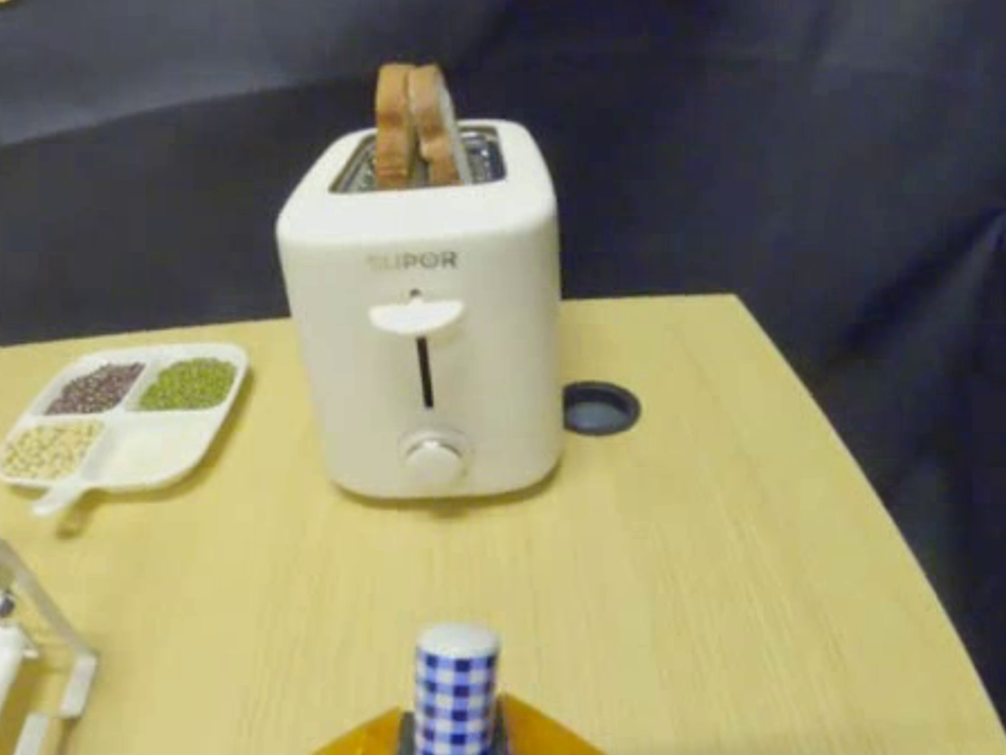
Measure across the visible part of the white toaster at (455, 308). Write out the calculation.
Actual size ≈ 10.9 cm
Endpoints: (294, 321), (559, 301)
Size in pixels = √((559 - 294)² + (321 - 301)²) = 266 px
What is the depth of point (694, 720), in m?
0.242
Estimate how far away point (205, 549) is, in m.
0.345
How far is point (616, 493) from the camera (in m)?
0.357
